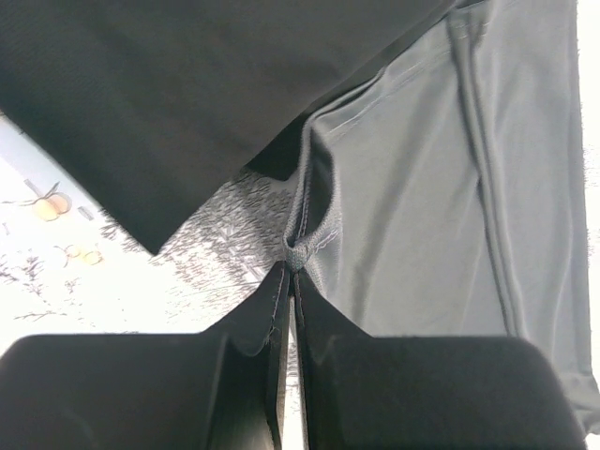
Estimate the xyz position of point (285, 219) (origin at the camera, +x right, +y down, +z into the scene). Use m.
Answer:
(-0.004, -0.005, 0.218)

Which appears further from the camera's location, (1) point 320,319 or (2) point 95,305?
(2) point 95,305

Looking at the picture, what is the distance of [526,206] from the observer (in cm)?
31.2

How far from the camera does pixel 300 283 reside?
11.8 centimetres

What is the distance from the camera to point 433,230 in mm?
273

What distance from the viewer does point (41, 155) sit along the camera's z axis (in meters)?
0.16

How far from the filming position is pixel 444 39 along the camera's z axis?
228mm

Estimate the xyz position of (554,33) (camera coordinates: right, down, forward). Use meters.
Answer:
(0.192, -0.143, 0.266)

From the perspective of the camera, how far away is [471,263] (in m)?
0.30

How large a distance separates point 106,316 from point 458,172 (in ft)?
0.81

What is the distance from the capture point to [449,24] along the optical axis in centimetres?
22.6

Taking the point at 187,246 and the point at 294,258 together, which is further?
the point at 187,246

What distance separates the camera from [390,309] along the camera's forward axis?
0.28m

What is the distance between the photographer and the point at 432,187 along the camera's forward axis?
0.852 ft

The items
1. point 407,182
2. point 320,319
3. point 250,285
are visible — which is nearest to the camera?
point 320,319

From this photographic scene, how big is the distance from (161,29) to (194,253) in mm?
112

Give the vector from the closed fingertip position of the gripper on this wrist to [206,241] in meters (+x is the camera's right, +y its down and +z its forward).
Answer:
(-0.046, -0.011, 0.053)

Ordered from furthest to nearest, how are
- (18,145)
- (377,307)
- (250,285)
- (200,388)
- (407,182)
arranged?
(377,307)
(407,182)
(250,285)
(18,145)
(200,388)

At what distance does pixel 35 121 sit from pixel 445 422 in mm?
141

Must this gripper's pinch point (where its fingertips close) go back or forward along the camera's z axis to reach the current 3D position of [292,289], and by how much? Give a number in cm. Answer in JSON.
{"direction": "back", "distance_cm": 3.1}

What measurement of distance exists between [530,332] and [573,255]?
3.50 inches

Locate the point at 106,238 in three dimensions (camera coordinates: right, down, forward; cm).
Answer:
(-9.2, 0.5, 18.0)

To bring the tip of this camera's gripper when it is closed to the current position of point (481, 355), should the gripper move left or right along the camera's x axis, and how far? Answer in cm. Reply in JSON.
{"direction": "right", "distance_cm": 1.8}

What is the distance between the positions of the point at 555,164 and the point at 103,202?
34.7 cm

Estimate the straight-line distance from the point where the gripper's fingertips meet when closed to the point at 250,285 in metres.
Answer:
0.08

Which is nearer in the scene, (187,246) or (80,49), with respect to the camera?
(80,49)

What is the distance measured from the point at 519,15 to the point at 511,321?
261mm
